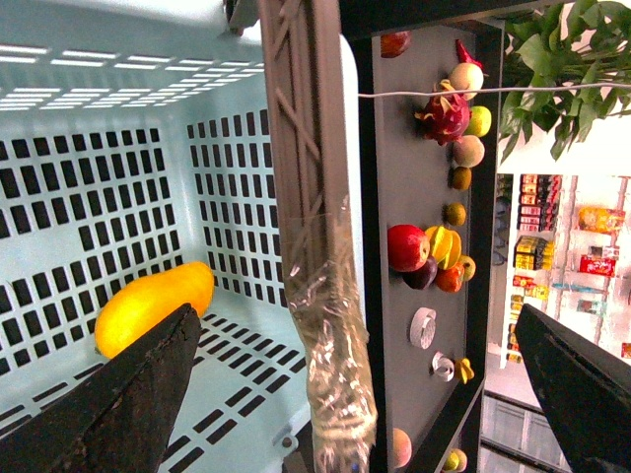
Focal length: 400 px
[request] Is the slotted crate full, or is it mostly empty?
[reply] It's mostly empty, with just one yellow-orange item visible inside.
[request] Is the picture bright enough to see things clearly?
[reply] Yes, it's well lit.
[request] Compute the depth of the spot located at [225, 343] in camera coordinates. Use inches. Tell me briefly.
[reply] It's about 14.7 inches away.
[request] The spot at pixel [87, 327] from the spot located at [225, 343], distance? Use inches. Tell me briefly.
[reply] They're about 4.8 inches apart.
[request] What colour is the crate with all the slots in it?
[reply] It's a pale bluish white.
